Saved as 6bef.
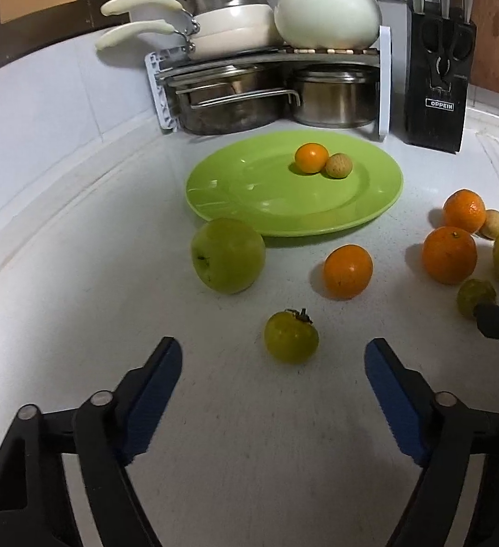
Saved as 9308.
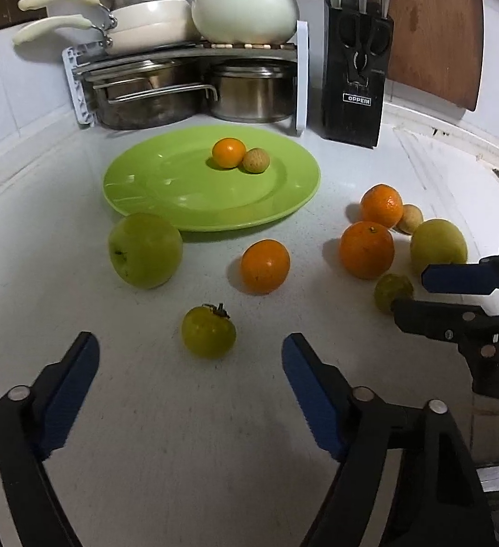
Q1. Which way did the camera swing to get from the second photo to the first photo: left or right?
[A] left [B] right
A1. A

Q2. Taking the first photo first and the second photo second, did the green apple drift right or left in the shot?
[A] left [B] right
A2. A

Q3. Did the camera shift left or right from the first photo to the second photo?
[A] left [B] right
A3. B

